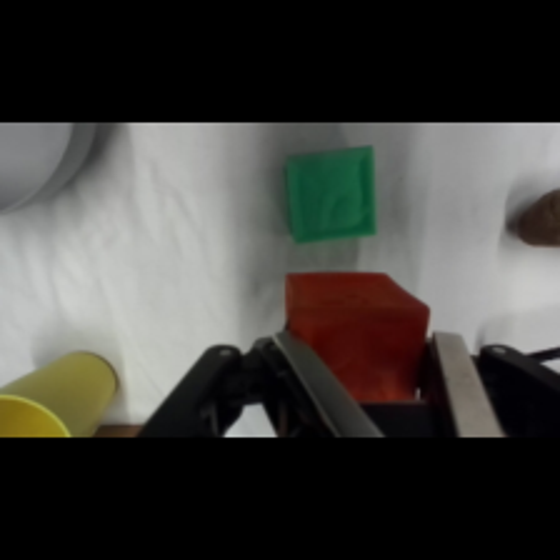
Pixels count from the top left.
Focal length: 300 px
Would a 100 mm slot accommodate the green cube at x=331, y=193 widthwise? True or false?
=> true
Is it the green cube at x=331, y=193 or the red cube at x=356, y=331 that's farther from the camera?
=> The green cube, it's more distant.
